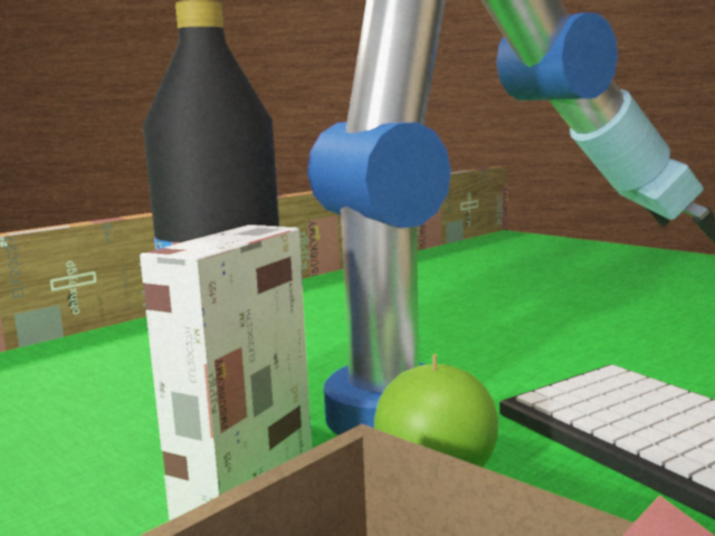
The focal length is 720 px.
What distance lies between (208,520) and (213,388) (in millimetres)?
108

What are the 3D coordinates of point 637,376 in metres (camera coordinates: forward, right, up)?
(0.581, 0.229, -0.089)

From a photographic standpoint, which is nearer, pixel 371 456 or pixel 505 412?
pixel 371 456

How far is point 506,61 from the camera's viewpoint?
2.116ft

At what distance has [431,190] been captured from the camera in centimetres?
50.1

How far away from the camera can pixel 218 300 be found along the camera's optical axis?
0.402m

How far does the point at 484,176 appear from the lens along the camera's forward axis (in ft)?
4.260

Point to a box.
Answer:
[227, 359]

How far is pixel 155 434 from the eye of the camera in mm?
559

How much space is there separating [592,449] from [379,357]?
0.160 meters

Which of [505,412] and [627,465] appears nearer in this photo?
[627,465]

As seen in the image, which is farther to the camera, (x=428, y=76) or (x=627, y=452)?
(x=428, y=76)

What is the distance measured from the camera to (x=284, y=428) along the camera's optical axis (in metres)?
0.469

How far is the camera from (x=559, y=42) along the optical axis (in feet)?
1.949

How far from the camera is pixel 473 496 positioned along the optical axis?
327 millimetres

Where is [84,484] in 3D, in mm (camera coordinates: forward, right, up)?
(491, -182, -144)

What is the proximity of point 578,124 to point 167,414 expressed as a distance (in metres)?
0.448

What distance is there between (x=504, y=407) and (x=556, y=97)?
0.913 ft
